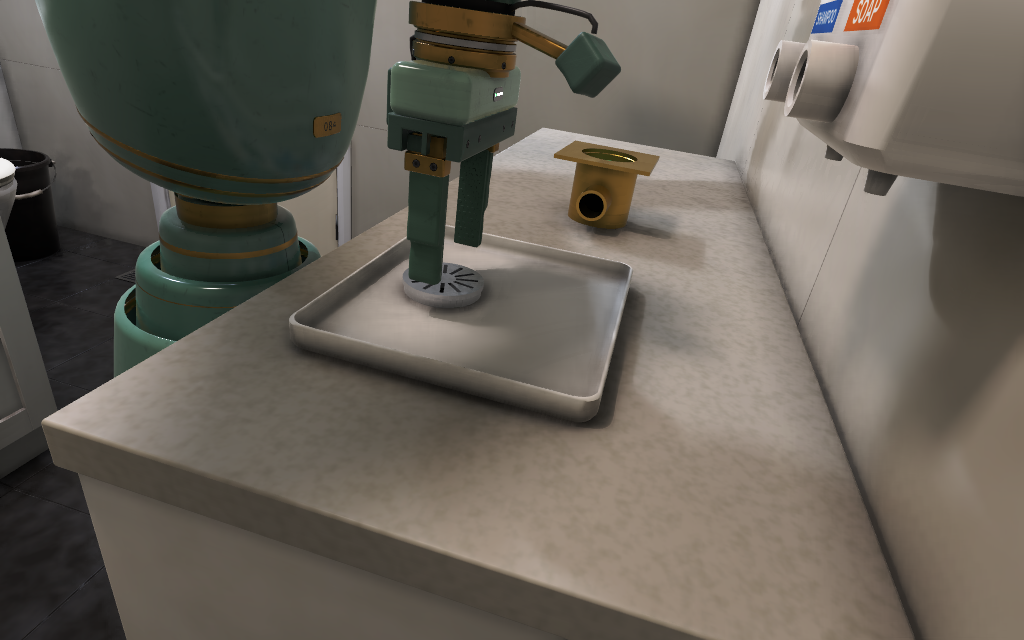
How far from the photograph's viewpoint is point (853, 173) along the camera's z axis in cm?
43.0

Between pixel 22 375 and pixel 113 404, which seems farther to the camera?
pixel 22 375

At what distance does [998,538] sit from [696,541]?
10.4cm

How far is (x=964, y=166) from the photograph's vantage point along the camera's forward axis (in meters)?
0.18

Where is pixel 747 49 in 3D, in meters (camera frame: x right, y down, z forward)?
(0.572, -0.657, 1.407)

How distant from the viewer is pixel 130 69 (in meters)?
0.55

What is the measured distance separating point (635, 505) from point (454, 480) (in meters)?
0.08

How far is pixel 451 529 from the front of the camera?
24.2 cm

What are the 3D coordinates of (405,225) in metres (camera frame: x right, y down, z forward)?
(-0.104, -0.092, 0.564)

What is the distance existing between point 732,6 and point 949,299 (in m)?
1.40

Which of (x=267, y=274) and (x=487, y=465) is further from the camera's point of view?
(x=267, y=274)

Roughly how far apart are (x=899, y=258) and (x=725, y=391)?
12.1 centimetres

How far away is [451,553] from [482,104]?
24.5 centimetres

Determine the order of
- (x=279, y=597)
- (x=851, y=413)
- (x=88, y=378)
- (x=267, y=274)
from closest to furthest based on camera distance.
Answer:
1. (x=279, y=597)
2. (x=851, y=413)
3. (x=267, y=274)
4. (x=88, y=378)

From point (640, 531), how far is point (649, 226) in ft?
1.53

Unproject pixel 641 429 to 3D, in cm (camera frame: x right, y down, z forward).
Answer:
(7.1, 6.0, 31.9)

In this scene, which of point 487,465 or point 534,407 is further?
point 534,407

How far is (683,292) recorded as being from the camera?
19.72 inches

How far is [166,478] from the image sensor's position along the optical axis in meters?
0.26

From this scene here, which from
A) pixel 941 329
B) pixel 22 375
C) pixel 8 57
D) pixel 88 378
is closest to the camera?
pixel 941 329

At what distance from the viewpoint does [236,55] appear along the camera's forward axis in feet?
1.86

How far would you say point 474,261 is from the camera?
0.49m

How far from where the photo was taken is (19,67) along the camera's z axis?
2033mm
